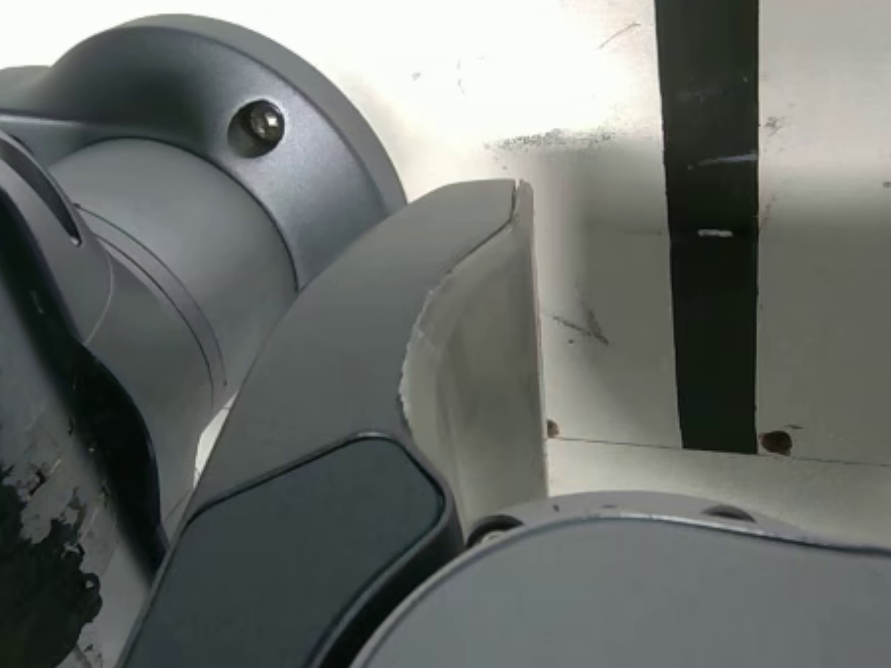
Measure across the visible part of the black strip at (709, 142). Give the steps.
Real size ≈ 2.0 cm
Endpoints: (662, 142), (757, 142)
Apparent size = 757 - 662 = 95 px
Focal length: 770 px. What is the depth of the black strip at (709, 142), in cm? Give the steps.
Depth = focal length * real size / apparent size = 770 * 2.0 / 95 = 16.2 cm
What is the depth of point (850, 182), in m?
0.163
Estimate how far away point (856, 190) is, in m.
0.163
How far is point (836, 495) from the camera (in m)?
0.209
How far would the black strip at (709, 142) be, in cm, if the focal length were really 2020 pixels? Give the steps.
Depth = focal length * real size / apparent size = 2020 * 2.0 / 95 = 42.5 cm
